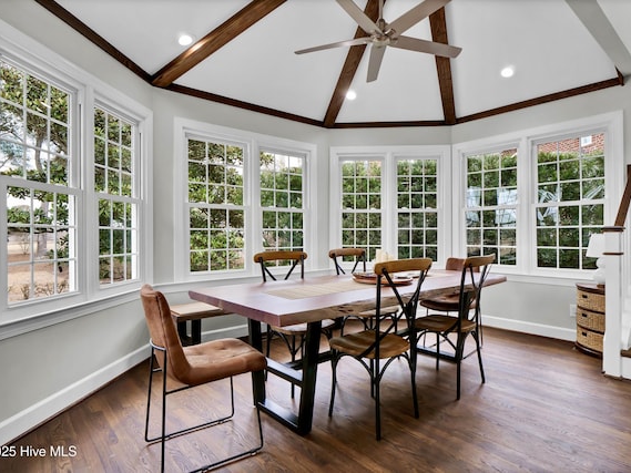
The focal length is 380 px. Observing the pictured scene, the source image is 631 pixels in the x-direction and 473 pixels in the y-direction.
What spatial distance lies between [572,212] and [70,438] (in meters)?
4.95

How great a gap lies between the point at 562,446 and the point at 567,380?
114cm

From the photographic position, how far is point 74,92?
2.93 meters

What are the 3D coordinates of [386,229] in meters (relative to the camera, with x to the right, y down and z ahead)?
(1.00, -0.09, 5.24)

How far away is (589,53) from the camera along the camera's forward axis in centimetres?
366

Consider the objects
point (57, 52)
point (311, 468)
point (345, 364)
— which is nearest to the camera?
point (311, 468)

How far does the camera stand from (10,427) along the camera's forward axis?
2.24 metres

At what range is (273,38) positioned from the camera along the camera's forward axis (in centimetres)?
389

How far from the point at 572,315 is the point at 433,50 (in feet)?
10.4

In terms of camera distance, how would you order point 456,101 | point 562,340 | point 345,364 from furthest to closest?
point 456,101 → point 562,340 → point 345,364

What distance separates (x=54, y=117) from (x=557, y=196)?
4.91 metres

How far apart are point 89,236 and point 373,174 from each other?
357 cm

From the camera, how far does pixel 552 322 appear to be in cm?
415

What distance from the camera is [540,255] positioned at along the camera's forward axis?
14.3 feet

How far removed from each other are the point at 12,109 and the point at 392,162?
4.06 m

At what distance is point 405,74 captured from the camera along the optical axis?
4.64 metres

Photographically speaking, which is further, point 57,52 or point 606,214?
point 606,214

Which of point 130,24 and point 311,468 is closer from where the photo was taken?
point 311,468

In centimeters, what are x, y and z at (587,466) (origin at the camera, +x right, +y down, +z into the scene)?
(137, 116, 184)

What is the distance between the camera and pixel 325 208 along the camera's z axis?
5182 mm

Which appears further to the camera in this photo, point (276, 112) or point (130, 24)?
point (276, 112)

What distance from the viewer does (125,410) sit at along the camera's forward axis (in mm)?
2604

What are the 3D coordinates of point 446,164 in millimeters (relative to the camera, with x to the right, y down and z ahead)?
(1809, -994, 5109)
